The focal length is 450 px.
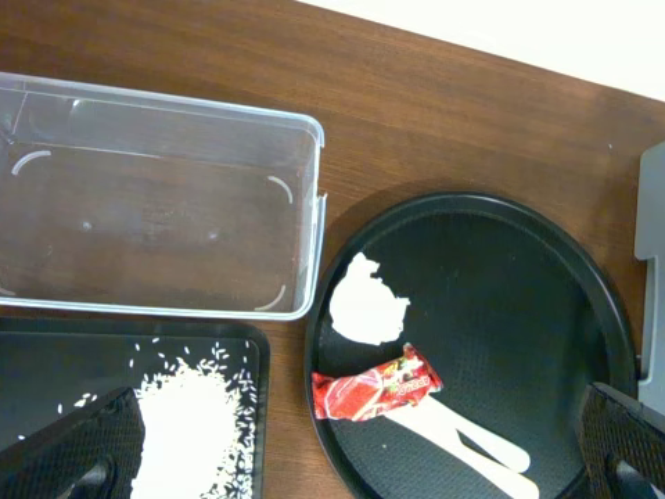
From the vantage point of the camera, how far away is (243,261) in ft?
1.54

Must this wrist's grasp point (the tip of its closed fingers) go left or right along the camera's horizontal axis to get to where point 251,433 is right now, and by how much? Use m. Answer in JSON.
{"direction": "left", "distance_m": 0.080}

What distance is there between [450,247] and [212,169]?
0.899 feet

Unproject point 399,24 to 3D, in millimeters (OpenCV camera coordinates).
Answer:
(88, -295, 581)

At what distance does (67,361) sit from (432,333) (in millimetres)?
348

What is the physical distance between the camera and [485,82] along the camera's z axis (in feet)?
1.90

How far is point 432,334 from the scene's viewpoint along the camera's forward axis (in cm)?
47.1

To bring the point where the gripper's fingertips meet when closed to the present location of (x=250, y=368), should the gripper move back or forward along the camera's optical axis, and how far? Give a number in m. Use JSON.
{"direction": "forward", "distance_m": 0.341}

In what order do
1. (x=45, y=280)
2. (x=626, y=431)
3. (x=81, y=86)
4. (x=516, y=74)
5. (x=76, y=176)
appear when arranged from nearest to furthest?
(x=626, y=431) → (x=81, y=86) → (x=45, y=280) → (x=76, y=176) → (x=516, y=74)

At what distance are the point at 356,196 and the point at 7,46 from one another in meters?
0.41

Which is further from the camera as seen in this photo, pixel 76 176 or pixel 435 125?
pixel 435 125

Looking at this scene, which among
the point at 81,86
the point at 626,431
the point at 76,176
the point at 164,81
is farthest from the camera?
the point at 164,81

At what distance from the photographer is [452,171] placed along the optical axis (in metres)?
0.54

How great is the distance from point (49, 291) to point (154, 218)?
114mm

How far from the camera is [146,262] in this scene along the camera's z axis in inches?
17.93

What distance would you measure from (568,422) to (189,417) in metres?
0.39

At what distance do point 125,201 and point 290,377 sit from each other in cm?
24.2

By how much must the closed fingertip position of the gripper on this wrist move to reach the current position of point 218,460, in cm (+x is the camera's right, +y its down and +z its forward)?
(-10.8, 15.5, 31.5)

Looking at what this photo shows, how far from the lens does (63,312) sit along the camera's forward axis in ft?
1.41

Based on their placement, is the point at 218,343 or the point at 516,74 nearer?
the point at 218,343

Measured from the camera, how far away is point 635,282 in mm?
525

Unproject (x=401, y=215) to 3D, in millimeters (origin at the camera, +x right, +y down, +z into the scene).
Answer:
(76, -37, 493)

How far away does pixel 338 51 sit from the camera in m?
0.56

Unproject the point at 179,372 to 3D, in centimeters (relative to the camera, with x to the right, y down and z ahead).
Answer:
(-14.1, 11.4, 42.7)

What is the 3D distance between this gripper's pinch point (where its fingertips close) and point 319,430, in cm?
34.6

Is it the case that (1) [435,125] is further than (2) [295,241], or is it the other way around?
(1) [435,125]

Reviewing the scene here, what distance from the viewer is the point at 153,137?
45.4 centimetres
